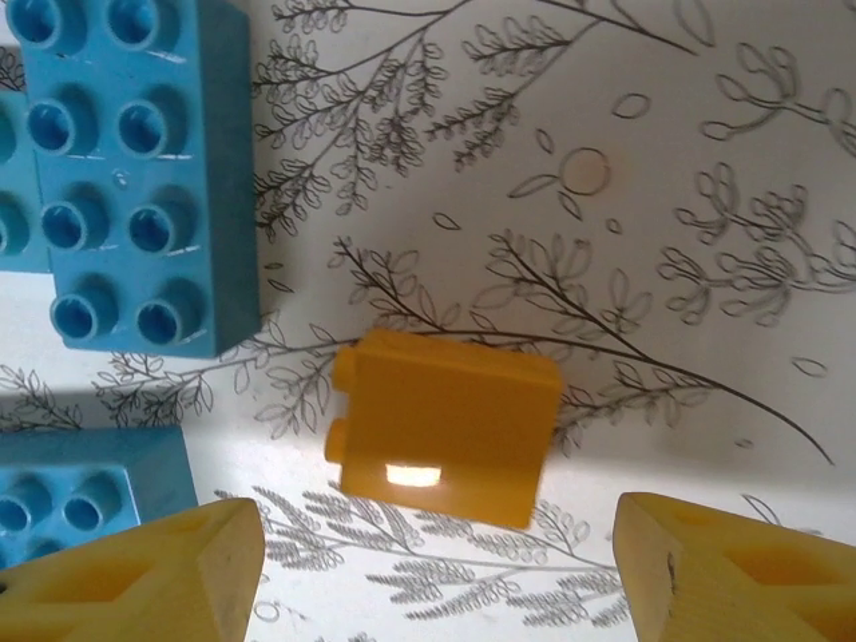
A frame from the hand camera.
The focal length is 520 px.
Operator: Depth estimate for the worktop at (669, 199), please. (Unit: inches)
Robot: 3.8 in.
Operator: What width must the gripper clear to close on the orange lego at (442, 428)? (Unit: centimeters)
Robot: Just about 3.8 cm.
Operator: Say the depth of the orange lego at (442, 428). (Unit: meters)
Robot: Somewhere near 0.097 m.
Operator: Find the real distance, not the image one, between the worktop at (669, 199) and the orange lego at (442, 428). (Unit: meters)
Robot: Roughly 0.060 m.
